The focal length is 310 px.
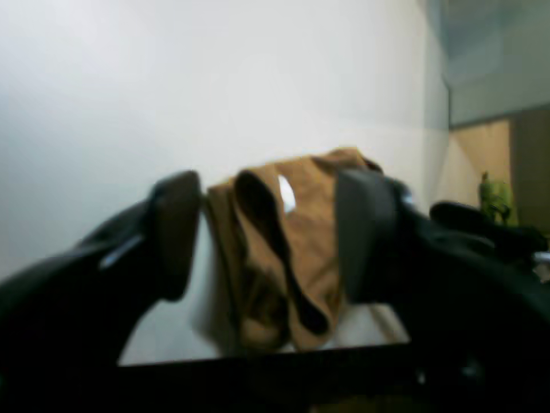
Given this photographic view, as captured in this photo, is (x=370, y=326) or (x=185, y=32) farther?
(x=370, y=326)

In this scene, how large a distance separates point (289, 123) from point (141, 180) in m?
0.160

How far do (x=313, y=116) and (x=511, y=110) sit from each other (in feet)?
1.598

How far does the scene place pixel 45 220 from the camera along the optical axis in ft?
0.522

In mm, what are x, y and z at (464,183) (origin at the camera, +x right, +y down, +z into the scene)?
(419, -51, 690)

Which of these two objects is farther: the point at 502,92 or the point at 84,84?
the point at 502,92

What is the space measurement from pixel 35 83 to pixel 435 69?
67.8 centimetres

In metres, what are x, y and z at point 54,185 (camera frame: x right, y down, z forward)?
(-0.117, -0.011, 0.164)

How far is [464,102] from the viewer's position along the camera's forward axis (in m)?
0.654

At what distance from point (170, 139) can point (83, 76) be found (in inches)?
2.36

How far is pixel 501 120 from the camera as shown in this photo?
0.611 metres

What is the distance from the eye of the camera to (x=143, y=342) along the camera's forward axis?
188 millimetres

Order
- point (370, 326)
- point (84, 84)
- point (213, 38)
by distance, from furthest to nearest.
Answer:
point (370, 326) > point (213, 38) > point (84, 84)

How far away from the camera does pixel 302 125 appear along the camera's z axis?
319mm

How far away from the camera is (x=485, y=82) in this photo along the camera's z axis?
2.059 ft

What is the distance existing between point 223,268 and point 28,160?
13.3 centimetres

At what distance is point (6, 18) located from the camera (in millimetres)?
157

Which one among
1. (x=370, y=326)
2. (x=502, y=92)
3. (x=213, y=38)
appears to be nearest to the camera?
(x=213, y=38)

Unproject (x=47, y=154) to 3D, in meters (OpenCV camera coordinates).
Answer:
(-0.121, -0.028, 0.163)

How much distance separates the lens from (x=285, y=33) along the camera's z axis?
0.316m

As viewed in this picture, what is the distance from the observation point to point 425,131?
556mm

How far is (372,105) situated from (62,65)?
0.362 meters
